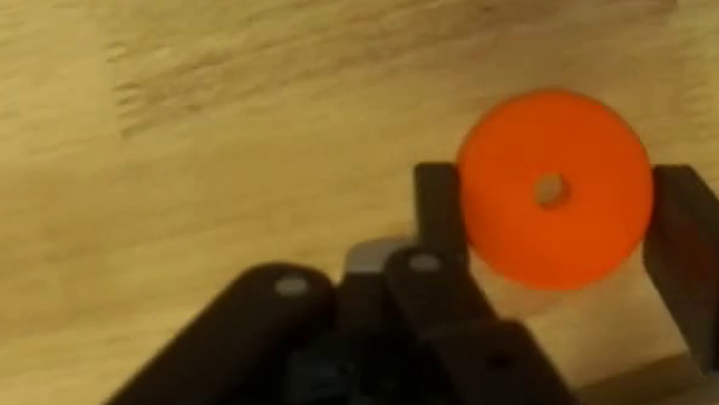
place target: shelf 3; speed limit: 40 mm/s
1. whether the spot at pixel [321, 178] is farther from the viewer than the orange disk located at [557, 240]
Yes.
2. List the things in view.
Orange disk, black gripper, wooden surface
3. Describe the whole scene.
A round orange disk with a small central hole sits between the two dark fingers of a gripper. The gripper's black linkages reach in from the bottom of the view. Behind them is a light wooden surface with visible grain.
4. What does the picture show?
A black gripper has its fingers on either side of an orange disk with a hole in its middle, above a wooden surface.
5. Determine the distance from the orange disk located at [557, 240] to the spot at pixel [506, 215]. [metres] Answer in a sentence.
The 3D distance between the orange disk located at [557, 240] and the spot at pixel [506, 215] comes to 0.010 m.
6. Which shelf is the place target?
The place target is shelf 3.
